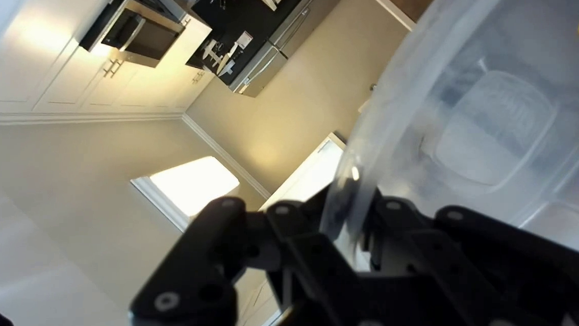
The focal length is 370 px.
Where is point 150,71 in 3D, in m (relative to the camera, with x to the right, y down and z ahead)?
(-1.010, -0.662, 2.683)

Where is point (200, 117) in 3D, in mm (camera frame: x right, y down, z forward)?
(-893, -457, 3734)

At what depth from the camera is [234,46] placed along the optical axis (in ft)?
9.953

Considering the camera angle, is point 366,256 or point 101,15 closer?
point 366,256

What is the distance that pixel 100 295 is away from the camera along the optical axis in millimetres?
1566

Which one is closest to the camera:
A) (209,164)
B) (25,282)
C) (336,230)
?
(336,230)

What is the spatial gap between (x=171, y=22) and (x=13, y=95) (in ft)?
3.282

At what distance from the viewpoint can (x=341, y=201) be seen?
130 millimetres

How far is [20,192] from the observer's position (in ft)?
5.469

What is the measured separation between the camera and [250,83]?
3248 millimetres

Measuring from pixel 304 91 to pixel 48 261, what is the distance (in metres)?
2.586

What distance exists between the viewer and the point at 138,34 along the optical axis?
2.191m

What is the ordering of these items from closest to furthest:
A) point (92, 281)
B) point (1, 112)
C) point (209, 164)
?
point (92, 281), point (1, 112), point (209, 164)

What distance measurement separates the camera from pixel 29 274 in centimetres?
140.8

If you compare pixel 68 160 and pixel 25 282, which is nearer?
pixel 25 282

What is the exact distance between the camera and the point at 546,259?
100 mm

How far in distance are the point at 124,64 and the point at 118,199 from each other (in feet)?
2.939

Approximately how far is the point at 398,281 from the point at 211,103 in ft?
12.320

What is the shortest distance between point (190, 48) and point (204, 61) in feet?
0.726

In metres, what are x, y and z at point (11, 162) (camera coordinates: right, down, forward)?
(-1.329, -0.002, 1.762)

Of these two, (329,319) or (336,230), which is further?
(336,230)

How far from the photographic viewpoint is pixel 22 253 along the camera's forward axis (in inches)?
57.28

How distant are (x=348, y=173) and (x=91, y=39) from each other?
222.9 centimetres
